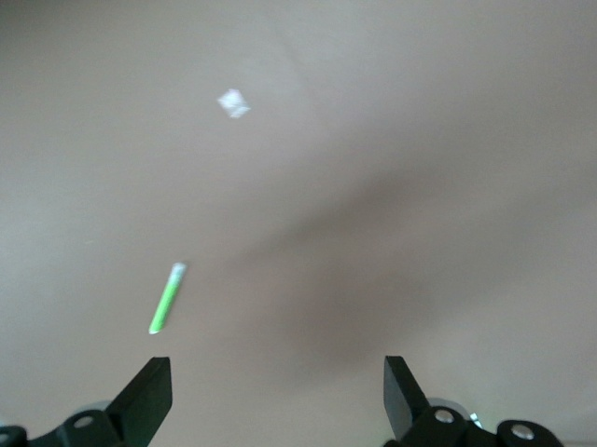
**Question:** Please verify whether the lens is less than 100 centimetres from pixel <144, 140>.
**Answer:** Yep

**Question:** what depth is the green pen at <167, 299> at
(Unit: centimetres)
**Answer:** 56.3 centimetres

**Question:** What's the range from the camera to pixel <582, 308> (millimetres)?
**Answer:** 549 millimetres

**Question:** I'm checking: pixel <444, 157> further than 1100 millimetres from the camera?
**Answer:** Nope

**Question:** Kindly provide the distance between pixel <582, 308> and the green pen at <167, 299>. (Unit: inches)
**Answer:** 25.2 inches

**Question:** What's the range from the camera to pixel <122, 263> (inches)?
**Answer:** 21.7 inches

